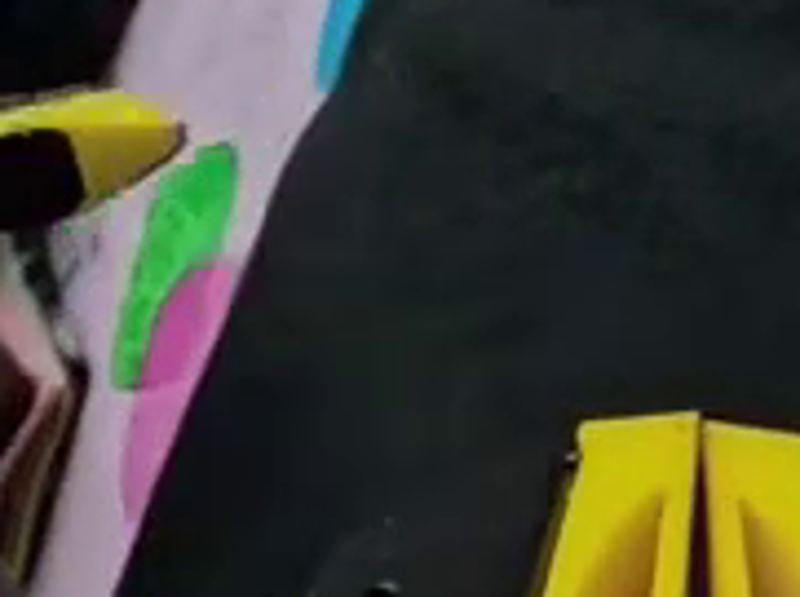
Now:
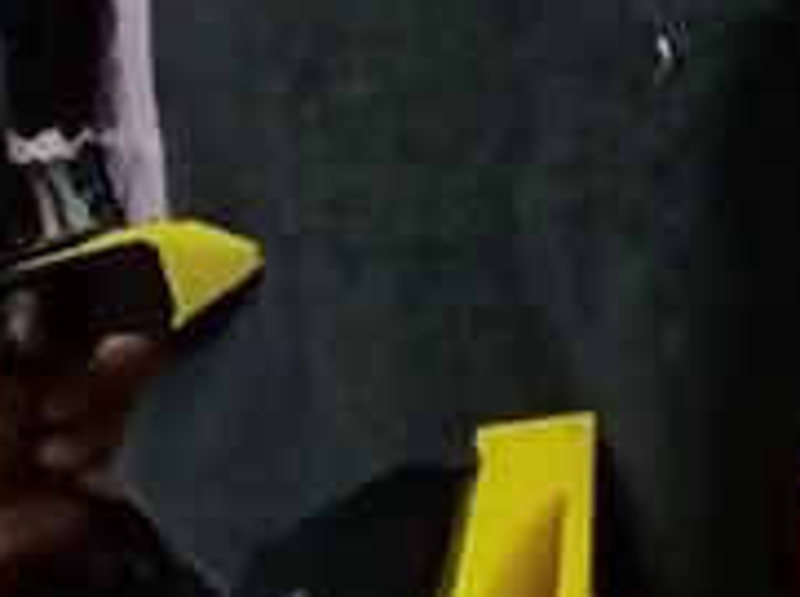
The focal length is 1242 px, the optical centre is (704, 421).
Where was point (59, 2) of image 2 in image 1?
[61, 57]
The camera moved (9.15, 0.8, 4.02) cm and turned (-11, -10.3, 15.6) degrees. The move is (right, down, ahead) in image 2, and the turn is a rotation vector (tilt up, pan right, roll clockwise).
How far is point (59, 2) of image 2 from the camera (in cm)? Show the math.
Same point in image 1: (61, 57)
Lens distortion: too large to triangulate
Estimated depth: about 102.8 cm
